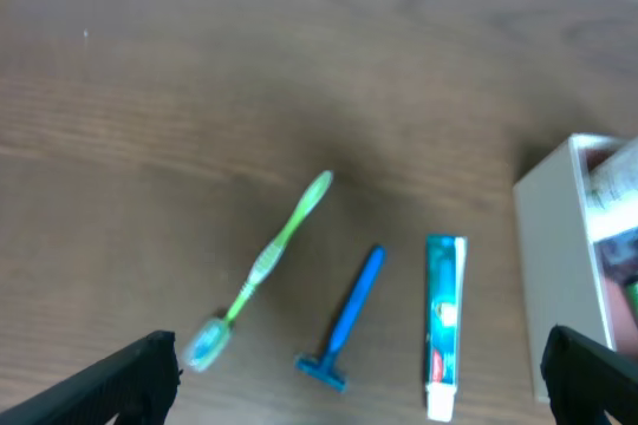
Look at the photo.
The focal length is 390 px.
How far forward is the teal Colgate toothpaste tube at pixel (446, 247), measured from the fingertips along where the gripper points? Counting only the direction the gripper points, the teal Colgate toothpaste tube at pixel (446, 247) is ahead of the jaw tips by 21.6 cm.
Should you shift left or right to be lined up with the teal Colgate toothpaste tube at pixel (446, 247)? From the hand's current position, the teal Colgate toothpaste tube at pixel (446, 247) is to the right.
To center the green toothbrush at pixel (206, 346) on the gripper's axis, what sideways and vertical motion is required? The sideways and vertical offset from the gripper's axis to the green toothbrush at pixel (206, 346) is 10.5 cm to the left and 13.5 cm down.
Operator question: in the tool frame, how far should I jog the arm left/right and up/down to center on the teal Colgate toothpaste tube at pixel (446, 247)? The sideways and vertical offset from the gripper's axis to the teal Colgate toothpaste tube at pixel (446, 247) is 8.1 cm to the right and 10.1 cm down.
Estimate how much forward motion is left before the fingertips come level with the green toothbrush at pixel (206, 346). Along where the gripper points, the separation between its tips and the green toothbrush at pixel (206, 346) is 13.3 cm.
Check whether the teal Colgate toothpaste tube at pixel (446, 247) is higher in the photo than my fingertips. Yes.
